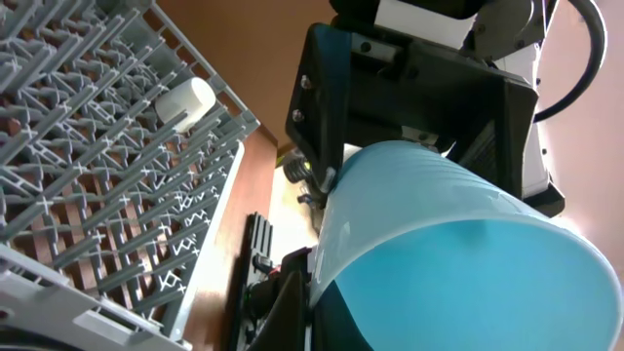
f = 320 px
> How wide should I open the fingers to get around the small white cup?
6.8 cm
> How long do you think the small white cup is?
10.6 cm
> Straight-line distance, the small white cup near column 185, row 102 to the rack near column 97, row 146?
16.5 cm
